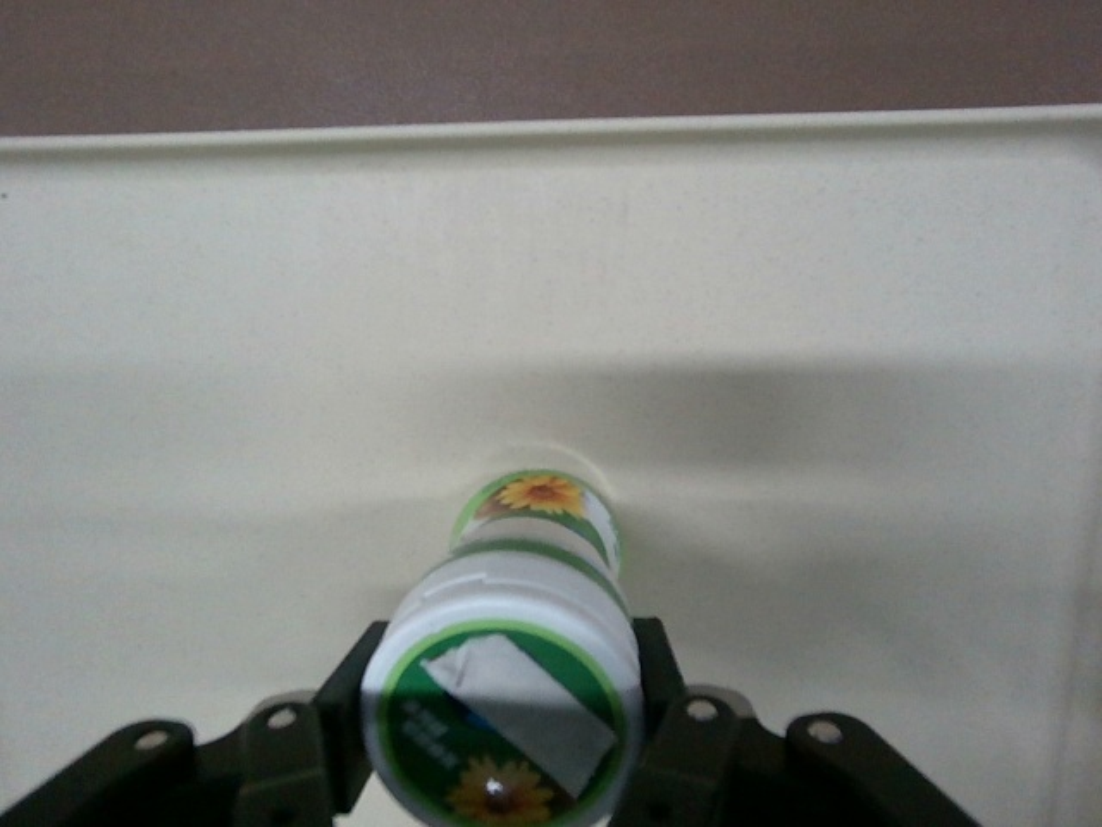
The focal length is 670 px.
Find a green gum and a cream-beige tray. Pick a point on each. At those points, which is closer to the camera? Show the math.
Green gum: at (515, 672), depth ≈ 11.7 cm
Cream-beige tray: at (207, 345), depth ≈ 19.8 cm
Comparison: 11.7 < 19.8
Answer: green gum
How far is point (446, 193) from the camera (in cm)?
18.5
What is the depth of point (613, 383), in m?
0.193
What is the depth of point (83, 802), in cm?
8.7
